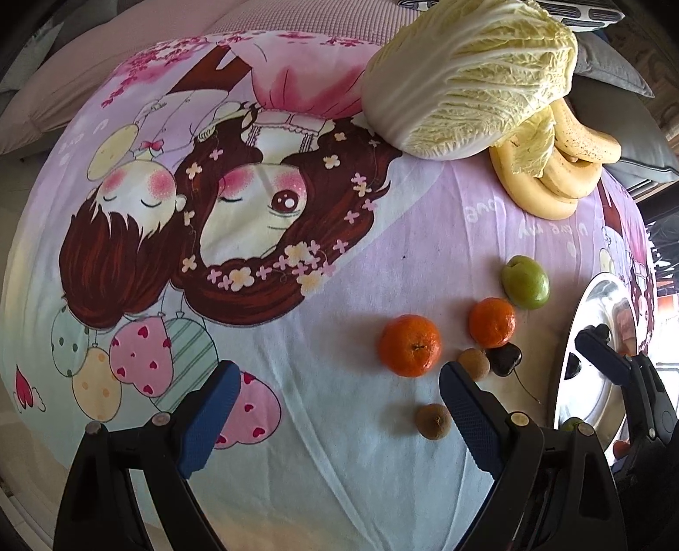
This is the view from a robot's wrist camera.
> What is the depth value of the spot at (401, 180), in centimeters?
23.3 cm
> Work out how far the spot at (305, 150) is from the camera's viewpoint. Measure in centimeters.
22.5 cm
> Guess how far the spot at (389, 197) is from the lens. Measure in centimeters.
22.7 cm
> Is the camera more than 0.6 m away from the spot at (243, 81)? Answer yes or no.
no
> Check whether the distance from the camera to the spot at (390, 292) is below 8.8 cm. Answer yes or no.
no
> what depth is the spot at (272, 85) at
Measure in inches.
9.5 in
